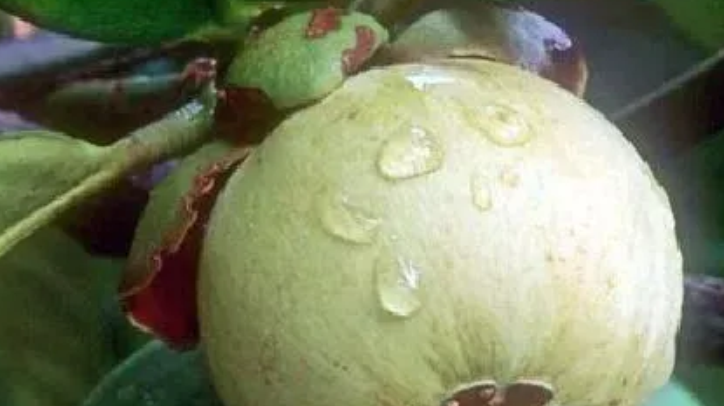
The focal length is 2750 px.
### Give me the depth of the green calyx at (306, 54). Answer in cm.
The camera is 29.7 centimeters from the green calyx at (306, 54).

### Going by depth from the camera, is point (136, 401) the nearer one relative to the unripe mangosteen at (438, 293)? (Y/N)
N.

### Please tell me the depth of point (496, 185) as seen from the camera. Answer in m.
It's 0.278 meters away.

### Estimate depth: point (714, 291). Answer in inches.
Looks like 14.8 inches.

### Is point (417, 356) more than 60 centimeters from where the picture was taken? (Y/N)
N.

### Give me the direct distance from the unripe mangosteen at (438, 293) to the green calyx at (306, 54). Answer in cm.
Straight line: 3.6 centimeters.

